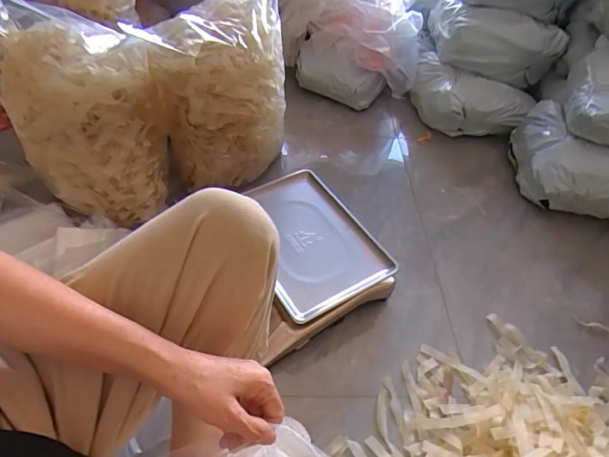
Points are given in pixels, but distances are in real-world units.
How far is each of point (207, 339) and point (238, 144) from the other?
58.8 cm

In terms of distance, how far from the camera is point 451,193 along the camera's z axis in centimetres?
105.3

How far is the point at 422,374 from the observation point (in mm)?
747

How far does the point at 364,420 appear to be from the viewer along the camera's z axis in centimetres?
69.4

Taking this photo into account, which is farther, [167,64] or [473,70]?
[473,70]

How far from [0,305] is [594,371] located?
930mm

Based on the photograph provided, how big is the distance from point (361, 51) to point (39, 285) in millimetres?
1038

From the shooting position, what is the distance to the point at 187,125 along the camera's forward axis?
2.830 ft

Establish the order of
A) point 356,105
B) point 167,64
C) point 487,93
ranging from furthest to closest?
point 356,105 → point 487,93 → point 167,64

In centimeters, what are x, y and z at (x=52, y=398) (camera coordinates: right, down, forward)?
(-22.6, 15.3, 36.3)

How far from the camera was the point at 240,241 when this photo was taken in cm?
38.9

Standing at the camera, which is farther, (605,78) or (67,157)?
(605,78)

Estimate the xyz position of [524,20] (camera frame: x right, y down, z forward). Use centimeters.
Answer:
(55.8, -52.9, 102.9)

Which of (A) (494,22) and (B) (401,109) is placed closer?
(A) (494,22)

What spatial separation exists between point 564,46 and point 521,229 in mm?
518

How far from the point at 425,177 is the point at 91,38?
837 mm

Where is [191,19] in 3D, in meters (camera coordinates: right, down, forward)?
(-0.217, -0.402, 0.778)

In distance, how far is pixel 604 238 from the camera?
0.989 meters

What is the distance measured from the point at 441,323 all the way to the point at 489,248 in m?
0.239

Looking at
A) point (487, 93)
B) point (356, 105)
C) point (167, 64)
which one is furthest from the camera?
point (356, 105)

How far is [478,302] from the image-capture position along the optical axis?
849mm

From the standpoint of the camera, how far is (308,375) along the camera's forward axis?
744mm

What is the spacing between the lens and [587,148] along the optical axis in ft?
3.073
